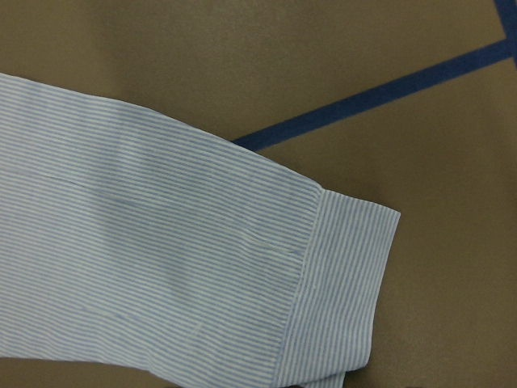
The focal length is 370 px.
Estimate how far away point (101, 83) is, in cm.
21.0
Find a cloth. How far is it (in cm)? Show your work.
Pixel: (167, 252)
Edge pixels: (150, 371), (202, 132)
Size in the image = sqrt((202 - 150)^2 + (371 - 132)^2) = 245 px
Actual size ≈ 13.2 cm
Depth = focal length * actual size / size in the image = 370 * 13.2 / 245 = 19.9 cm
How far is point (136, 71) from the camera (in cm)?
20.7
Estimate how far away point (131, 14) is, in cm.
20.7
